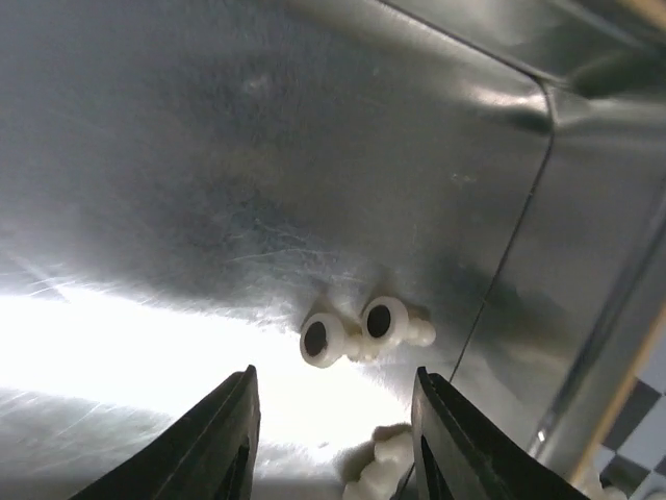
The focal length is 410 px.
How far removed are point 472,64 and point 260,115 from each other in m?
0.06

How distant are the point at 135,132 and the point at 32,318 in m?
0.05

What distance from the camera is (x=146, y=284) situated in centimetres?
10.7

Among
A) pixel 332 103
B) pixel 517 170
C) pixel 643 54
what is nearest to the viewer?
pixel 643 54

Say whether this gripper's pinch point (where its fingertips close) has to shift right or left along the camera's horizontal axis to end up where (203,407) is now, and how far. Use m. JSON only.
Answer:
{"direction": "left", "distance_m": 0.024}

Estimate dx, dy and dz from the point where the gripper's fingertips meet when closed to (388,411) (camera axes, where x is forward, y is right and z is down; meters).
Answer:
(0.049, 0.019, 0.023)

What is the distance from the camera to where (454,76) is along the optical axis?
0.375ft

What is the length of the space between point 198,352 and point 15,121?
0.07m

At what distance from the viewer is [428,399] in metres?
0.08

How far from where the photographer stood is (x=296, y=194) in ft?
0.36

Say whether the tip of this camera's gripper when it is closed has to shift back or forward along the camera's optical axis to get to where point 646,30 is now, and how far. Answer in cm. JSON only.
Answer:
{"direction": "back", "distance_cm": 1.9}

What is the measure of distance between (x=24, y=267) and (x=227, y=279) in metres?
0.05

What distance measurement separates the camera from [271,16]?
0.312 ft

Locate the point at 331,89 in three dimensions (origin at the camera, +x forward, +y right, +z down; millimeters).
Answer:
(104, -1, -42)

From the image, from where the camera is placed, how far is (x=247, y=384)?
0.09m

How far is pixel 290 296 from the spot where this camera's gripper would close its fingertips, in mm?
34

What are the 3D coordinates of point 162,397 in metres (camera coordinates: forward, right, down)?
(0.118, -0.050, 0.042)

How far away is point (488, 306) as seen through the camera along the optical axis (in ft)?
0.46

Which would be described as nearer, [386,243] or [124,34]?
[124,34]

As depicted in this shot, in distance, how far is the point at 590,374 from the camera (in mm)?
100

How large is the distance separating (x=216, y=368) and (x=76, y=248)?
1.96 inches

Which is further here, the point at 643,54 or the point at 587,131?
the point at 587,131

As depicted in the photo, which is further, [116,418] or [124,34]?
[116,418]

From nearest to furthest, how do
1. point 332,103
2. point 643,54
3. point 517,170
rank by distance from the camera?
1. point 643,54
2. point 332,103
3. point 517,170

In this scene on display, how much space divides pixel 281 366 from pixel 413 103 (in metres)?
0.09

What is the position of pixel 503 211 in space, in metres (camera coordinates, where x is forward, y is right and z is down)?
(0.134, 0.055, -0.013)

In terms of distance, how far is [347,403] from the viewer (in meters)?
0.14
